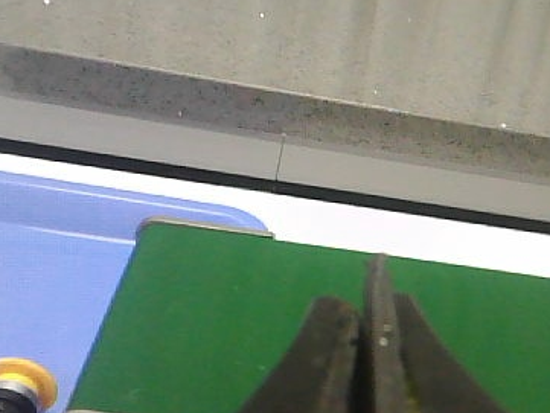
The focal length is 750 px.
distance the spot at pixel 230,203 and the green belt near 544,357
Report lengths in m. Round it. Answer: ~0.29 meters
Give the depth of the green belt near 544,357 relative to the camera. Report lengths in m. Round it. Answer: ~0.39 meters
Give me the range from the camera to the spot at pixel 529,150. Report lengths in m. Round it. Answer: ~0.58 meters
